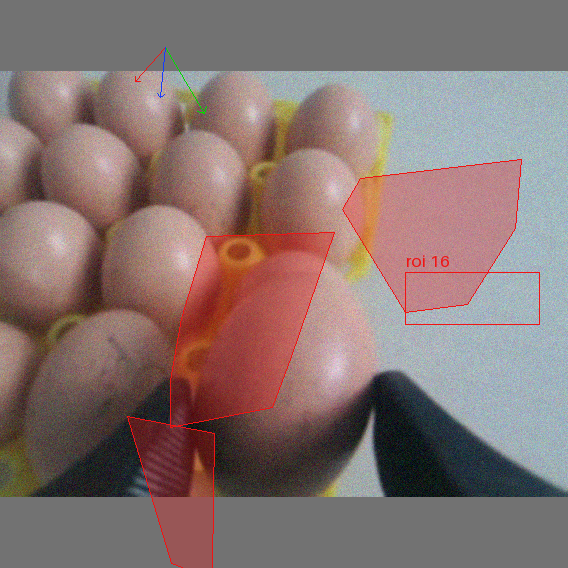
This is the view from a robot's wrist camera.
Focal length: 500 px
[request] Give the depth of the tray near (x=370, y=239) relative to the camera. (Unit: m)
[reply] The camera is 0.211 m from the tray near (x=370, y=239).
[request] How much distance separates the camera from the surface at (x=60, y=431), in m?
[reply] The camera is 0.134 m from the surface at (x=60, y=431).
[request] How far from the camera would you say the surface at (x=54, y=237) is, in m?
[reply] Its depth is about 0.174 m.
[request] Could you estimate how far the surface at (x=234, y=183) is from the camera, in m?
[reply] Its depth is about 0.198 m.
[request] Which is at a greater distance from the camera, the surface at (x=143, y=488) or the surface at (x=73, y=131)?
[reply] The surface at (x=73, y=131) is further away.
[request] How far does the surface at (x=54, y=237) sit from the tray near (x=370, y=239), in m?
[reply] Approximately 0.121 m.
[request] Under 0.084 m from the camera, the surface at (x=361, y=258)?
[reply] no
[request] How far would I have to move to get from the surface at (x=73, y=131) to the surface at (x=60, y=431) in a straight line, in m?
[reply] My estimate is 0.126 m.
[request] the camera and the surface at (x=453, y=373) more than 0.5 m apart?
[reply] no
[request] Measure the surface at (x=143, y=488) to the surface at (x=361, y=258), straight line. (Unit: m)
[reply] I get 0.142 m.
